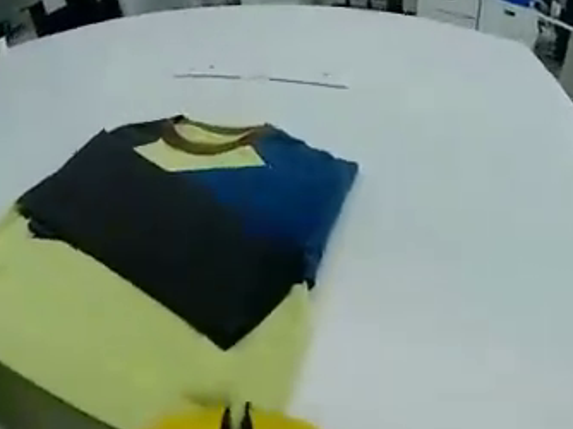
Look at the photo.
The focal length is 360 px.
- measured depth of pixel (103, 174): 36.1cm
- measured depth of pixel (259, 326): 22.9cm
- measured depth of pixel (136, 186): 34.1cm
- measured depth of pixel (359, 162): 36.6cm
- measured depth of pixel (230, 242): 28.2cm
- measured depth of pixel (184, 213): 30.8cm
